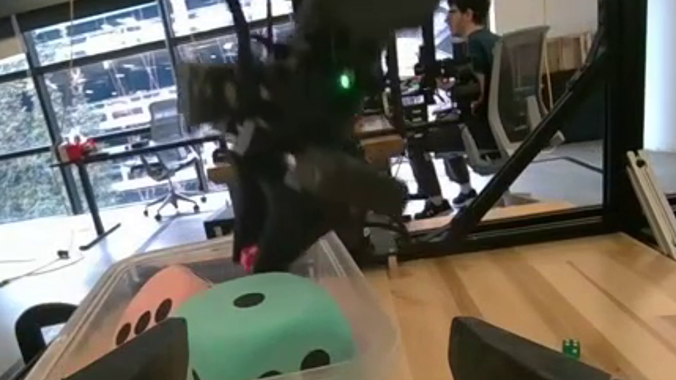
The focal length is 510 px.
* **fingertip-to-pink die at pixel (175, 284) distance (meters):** 0.23
